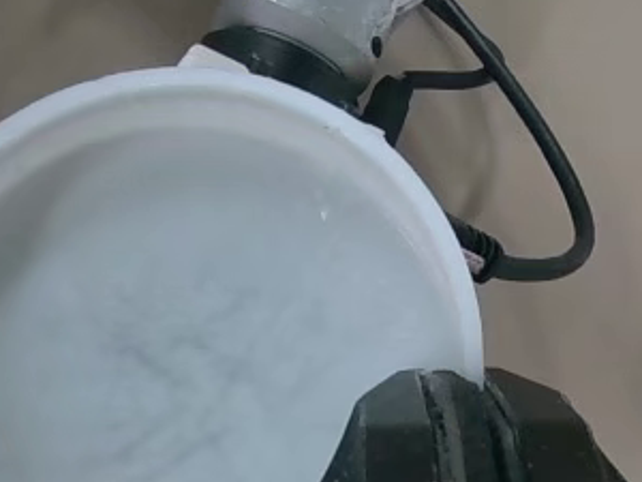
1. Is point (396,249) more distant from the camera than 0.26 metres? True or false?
False.
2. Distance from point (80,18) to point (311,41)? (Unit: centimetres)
About 8.8 centimetres, straight-line.
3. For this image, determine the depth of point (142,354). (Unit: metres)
Its depth is about 0.117 metres.
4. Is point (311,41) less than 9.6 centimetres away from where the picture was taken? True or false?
False.
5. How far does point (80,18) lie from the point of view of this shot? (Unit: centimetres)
Around 27.5 centimetres.
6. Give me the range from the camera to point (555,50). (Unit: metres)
Approximately 0.338 metres.
